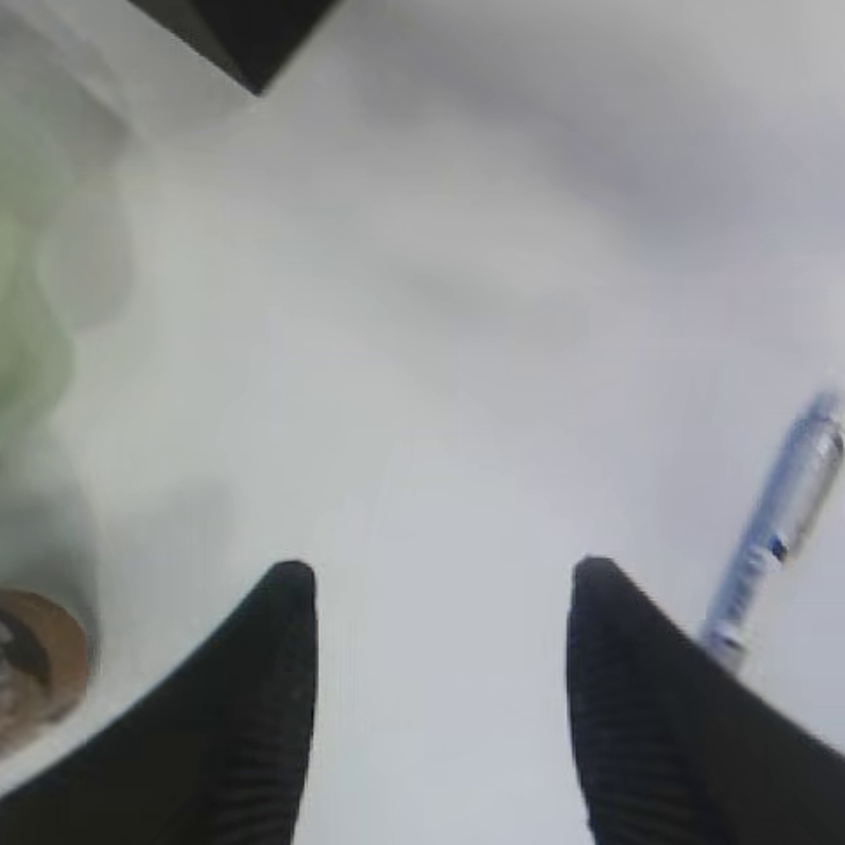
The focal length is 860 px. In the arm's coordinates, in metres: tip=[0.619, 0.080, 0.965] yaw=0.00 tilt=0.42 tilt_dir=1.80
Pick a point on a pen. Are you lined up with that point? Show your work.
Pen: pixel (814, 453)
Where the gripper would land: (485, 504)
Error right in the picture ~ 0.109 m
Error up in the picture ~ 0.020 m
Picture right, in the arm's axes = (cos(yaw), sin(yaw)) = (cos(0.00), sin(0.00)) = (1.000, 0.000)
Picture up, in the arm's axes = (-sin(yaw), cos(yaw)) = (0.000, 1.000)
Move = error right * picture right + error up * picture up = 0.109 * (1.000, 0.000) + 0.020 * (0.000, 1.000) = (0.109, 0.020) m
Target = tip + move = (0.619, 0.080) + (0.109, 0.020) = (0.728, 0.100) m
Distance to move = sqrt(0.109**2 + 0.020**2) = 0.111 m
Lined up (within 0.02 m)? 0.111 >= 0.02, so no
